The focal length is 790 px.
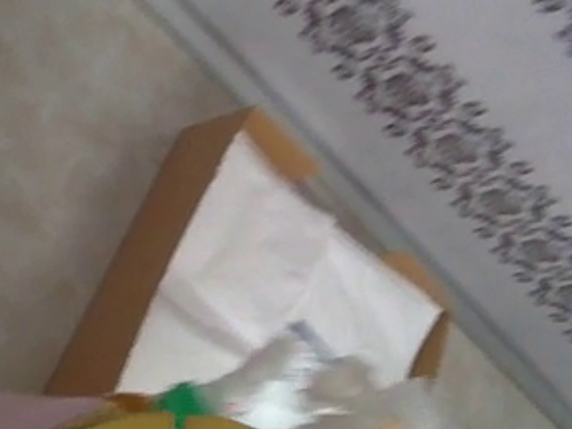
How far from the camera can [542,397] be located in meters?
0.749

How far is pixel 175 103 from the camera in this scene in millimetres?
454

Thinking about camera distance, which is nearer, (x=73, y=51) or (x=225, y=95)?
(x=73, y=51)

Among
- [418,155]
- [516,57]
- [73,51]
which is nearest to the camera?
[73,51]

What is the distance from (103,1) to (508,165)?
11.07 inches

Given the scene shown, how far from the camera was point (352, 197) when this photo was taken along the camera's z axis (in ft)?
1.919

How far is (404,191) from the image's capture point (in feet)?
1.949

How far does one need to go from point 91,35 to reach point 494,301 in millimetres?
415

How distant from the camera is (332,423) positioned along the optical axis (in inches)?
7.38

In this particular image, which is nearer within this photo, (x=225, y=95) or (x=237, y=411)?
(x=237, y=411)

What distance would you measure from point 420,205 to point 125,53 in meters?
0.265

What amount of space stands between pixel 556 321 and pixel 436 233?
13.6cm

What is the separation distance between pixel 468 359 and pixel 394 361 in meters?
0.163

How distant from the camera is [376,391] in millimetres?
199

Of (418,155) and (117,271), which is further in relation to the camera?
(418,155)

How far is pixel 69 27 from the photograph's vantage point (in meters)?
0.407

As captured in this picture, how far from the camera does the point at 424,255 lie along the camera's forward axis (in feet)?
2.138

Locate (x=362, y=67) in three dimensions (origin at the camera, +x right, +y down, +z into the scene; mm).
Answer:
(47, -92, 499)

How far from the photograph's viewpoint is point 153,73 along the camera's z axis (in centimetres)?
44.5

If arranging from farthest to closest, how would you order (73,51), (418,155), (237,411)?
1. (418,155)
2. (73,51)
3. (237,411)

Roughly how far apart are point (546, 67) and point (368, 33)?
0.100 meters

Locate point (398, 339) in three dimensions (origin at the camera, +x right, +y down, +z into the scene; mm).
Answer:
(68, 77, 507)

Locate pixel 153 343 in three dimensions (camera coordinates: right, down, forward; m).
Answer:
(-0.061, 0.060, 0.365)
